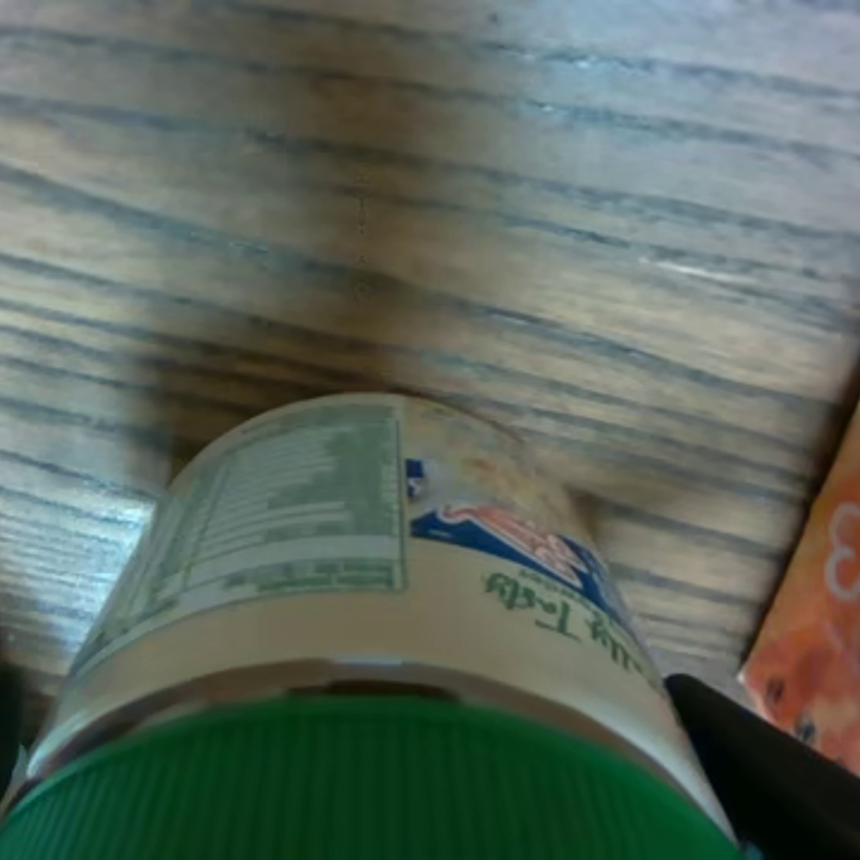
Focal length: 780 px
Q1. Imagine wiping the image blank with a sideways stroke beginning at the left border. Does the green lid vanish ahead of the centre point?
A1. yes

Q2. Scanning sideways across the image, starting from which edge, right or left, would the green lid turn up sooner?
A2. left

